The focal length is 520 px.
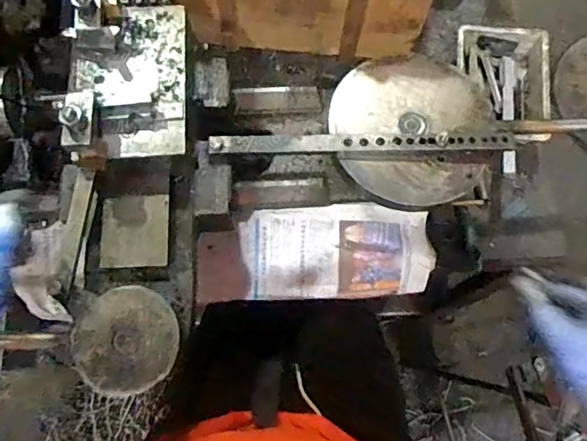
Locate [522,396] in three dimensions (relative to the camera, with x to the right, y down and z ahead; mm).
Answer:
(325, 250, 738)

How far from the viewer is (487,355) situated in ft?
4.290

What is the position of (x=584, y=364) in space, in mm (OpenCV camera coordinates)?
(238, 117, 426)

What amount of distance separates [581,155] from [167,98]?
1435mm

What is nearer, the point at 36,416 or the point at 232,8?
the point at 232,8

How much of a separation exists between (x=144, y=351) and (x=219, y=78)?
31.4cm

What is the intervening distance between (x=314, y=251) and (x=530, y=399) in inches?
14.84

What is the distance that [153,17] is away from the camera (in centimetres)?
56.5

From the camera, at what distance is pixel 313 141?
1.890 feet

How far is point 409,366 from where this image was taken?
53.54 inches

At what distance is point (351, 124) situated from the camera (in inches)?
23.68

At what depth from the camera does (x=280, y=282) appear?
2.207 feet

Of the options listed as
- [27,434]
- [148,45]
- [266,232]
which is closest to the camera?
[148,45]

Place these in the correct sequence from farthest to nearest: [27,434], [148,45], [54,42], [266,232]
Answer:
[27,434] → [54,42] → [266,232] → [148,45]

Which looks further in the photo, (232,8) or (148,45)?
(232,8)

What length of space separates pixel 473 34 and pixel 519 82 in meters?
0.099

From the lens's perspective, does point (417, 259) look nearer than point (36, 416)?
Yes

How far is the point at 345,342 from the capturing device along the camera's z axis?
70.2cm

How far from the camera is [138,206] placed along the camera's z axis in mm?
540

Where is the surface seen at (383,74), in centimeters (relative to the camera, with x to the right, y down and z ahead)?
(10.5, -17.1, 60.9)

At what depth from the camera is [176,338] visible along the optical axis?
48.8 centimetres

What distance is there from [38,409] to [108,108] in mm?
1066

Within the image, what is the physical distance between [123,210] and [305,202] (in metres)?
0.199
